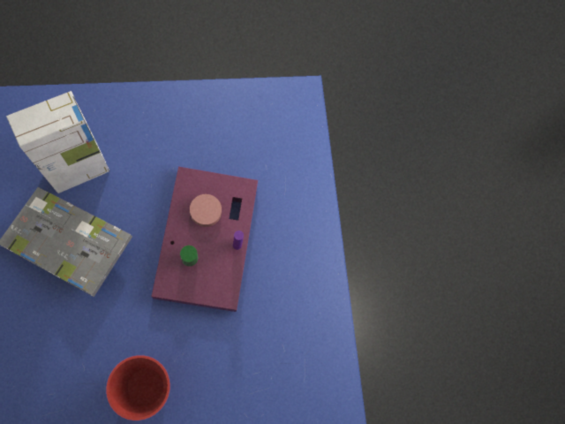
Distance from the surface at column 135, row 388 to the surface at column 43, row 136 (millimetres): 363 mm
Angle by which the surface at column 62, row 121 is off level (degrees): 0°
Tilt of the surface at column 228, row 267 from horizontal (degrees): 0°
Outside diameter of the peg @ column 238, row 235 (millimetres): 13 mm
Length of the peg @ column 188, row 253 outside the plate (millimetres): 33 mm
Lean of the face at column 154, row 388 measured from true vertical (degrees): 90°
